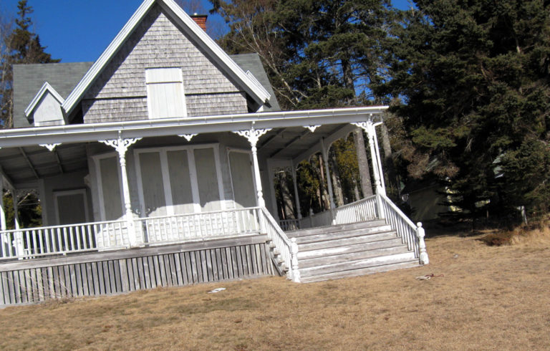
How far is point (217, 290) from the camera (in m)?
11.406
